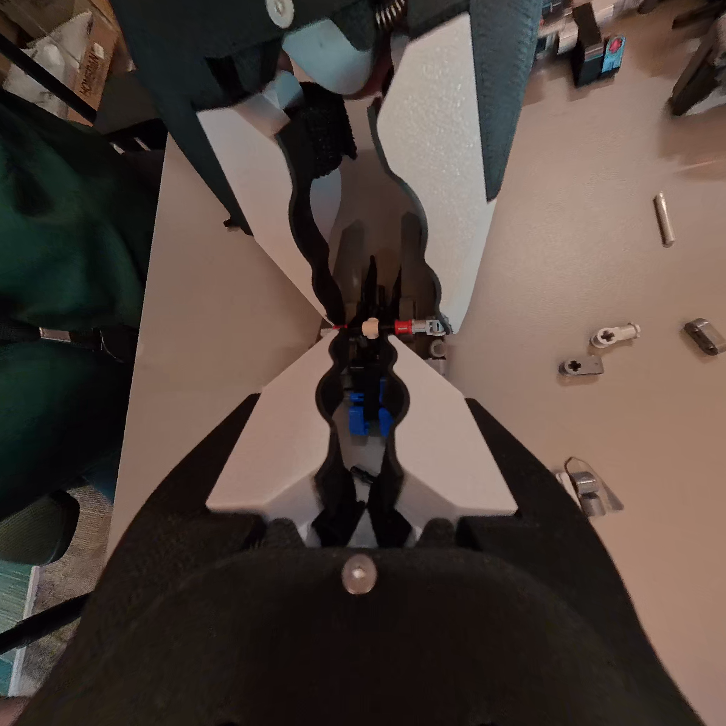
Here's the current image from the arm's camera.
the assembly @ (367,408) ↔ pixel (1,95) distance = 0.37 m
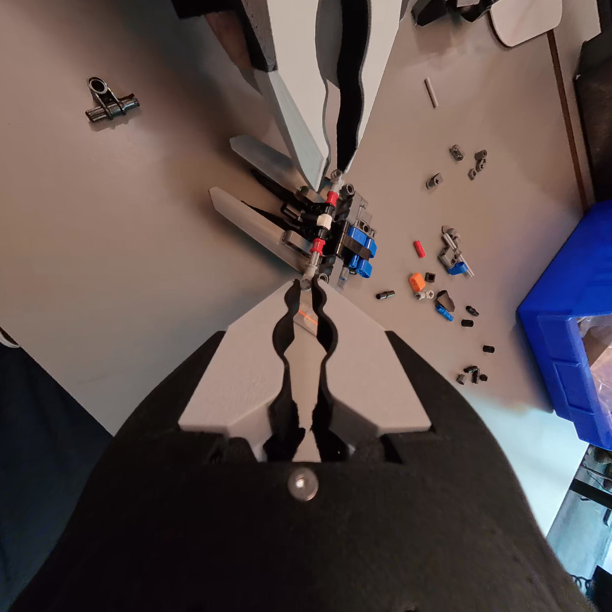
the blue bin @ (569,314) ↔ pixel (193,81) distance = 0.36 m
